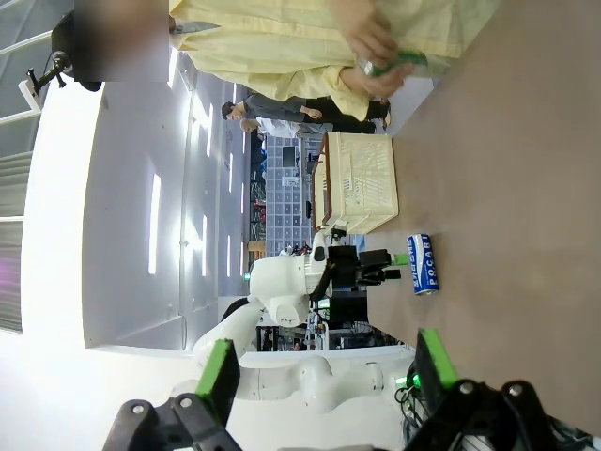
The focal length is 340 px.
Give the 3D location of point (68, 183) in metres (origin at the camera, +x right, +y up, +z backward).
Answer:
(-1.529, 0.319, -1.811)

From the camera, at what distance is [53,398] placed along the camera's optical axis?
1.615 metres

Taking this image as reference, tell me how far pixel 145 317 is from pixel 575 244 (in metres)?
2.831

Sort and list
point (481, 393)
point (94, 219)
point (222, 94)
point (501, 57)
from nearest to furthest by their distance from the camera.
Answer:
point (481, 393), point (501, 57), point (94, 219), point (222, 94)

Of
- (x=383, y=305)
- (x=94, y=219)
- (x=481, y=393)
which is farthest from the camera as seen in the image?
(x=94, y=219)

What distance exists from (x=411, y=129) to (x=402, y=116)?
203.6cm

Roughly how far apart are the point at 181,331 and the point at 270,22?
10.539 ft

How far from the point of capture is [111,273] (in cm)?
211.1

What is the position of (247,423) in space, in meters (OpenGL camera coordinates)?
(-0.301, -0.990, -1.571)

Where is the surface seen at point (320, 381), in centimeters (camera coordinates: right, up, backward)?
(4.8, -45.7, -98.8)

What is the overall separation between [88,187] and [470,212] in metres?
2.161

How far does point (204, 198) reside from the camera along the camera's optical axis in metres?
3.879

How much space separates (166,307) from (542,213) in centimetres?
309.5

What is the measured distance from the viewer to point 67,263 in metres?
1.750

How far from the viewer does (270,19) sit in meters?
0.518

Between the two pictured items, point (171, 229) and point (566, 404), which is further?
point (171, 229)

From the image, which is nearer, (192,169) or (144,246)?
(144,246)

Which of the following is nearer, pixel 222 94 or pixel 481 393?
pixel 481 393

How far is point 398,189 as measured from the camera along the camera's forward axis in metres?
0.895

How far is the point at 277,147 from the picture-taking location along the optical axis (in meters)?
4.958

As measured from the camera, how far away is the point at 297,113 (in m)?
2.631

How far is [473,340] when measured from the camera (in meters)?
0.521

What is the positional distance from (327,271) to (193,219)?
3.190 meters
